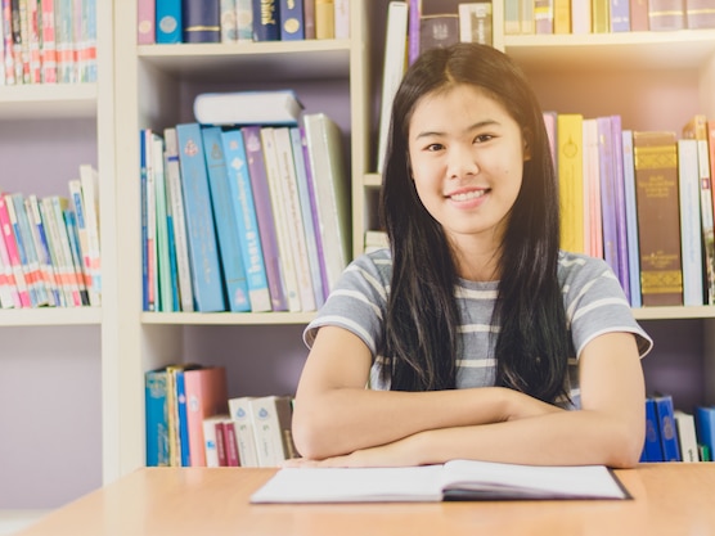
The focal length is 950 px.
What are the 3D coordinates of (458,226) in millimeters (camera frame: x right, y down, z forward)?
(155, -63, 1472)

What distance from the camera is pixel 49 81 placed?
74.4 inches

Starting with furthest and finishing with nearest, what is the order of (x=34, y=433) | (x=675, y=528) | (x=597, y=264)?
(x=34, y=433)
(x=597, y=264)
(x=675, y=528)

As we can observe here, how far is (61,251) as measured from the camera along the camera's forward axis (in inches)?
74.9

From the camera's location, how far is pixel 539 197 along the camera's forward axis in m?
1.55

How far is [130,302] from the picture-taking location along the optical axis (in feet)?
6.01

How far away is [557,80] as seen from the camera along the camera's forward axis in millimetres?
2061

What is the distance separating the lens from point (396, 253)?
1.55 m

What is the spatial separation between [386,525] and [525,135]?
2.97 feet

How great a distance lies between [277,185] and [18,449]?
914 mm

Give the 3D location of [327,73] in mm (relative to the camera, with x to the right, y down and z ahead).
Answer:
(-65, -420, 2062)

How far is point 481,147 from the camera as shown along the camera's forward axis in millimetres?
1459

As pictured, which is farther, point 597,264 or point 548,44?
point 548,44

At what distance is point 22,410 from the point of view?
2.17 meters

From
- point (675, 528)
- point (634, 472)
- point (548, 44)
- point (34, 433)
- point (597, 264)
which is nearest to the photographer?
point (675, 528)

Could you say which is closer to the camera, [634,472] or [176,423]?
[634,472]

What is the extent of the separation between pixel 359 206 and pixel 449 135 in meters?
0.37

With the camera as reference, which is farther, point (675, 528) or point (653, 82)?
point (653, 82)

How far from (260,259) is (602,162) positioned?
0.67 meters

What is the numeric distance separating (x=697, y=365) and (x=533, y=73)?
28.0 inches

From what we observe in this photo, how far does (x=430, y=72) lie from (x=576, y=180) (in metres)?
0.45

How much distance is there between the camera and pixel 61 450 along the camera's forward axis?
216cm

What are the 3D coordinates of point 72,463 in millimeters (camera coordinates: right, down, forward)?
(-648, 445, 2160)
